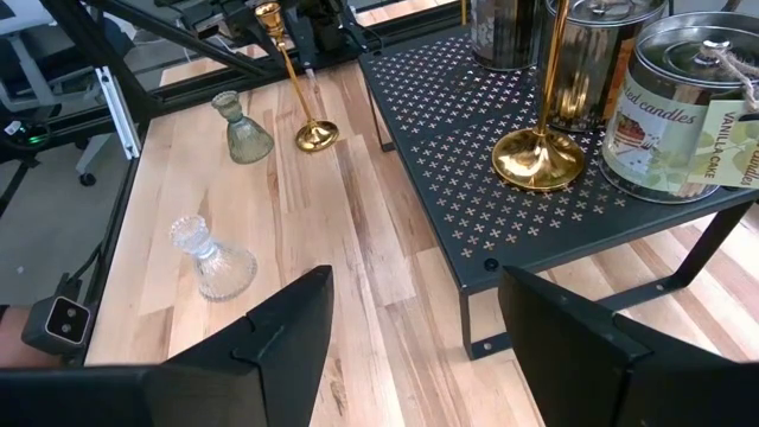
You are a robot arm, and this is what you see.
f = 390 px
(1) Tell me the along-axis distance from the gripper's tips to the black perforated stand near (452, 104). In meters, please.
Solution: 0.277m
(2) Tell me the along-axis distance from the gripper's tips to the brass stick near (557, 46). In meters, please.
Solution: 0.157m
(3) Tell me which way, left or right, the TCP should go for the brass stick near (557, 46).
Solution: right
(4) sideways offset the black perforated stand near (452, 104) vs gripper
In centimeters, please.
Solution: right: 5.0cm
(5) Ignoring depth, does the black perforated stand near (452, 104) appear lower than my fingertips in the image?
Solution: no
